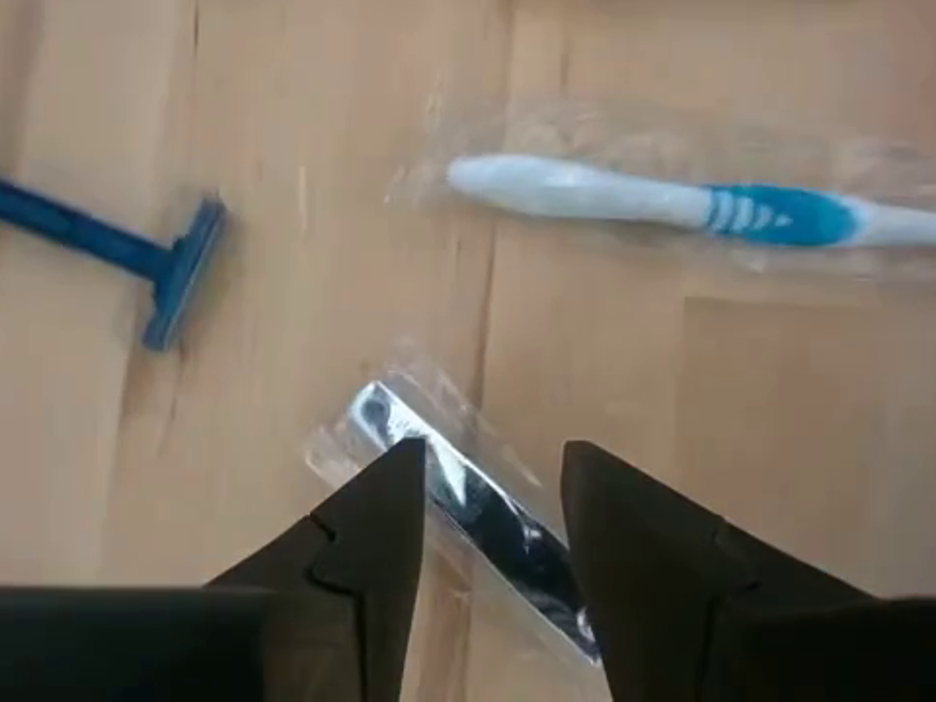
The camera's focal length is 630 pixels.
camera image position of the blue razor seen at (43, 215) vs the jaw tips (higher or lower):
higher
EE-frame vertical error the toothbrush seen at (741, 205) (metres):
0.037 up
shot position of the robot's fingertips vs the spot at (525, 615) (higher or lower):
higher
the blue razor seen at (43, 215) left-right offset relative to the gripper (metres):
0.109 left
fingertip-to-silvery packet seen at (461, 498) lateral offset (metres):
0.007 left
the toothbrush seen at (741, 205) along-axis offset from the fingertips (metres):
0.055
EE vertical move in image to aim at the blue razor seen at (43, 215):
up
